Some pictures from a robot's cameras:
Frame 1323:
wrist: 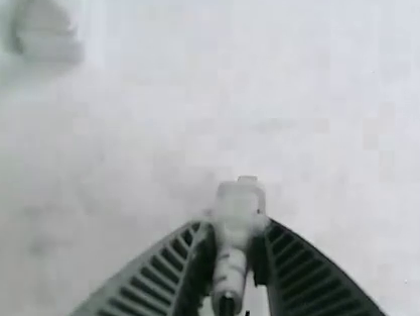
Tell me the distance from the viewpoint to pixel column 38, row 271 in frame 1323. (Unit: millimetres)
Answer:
About 210 millimetres
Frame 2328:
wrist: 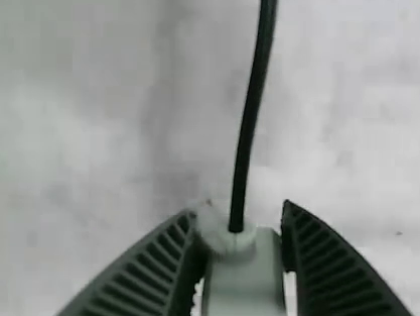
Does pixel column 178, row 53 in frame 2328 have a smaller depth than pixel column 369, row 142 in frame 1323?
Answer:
Yes
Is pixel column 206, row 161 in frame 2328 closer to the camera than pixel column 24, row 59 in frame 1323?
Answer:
Yes
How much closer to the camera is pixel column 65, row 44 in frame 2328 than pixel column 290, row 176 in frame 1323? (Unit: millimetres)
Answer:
121 millimetres
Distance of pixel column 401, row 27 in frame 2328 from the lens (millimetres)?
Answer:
About 101 millimetres
